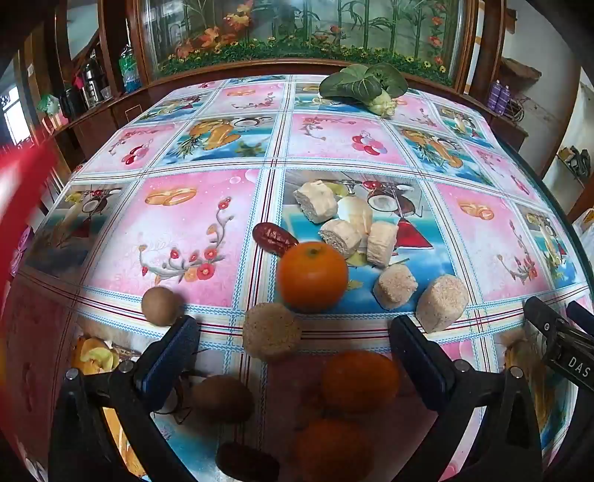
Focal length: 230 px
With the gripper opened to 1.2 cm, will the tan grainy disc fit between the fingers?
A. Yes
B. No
B. No
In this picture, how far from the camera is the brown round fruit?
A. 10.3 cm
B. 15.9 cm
A. 10.3 cm
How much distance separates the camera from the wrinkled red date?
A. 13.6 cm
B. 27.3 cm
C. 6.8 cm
A. 13.6 cm
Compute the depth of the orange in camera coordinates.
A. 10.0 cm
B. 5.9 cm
A. 10.0 cm
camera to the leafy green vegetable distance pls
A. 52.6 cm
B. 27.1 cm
B. 27.1 cm
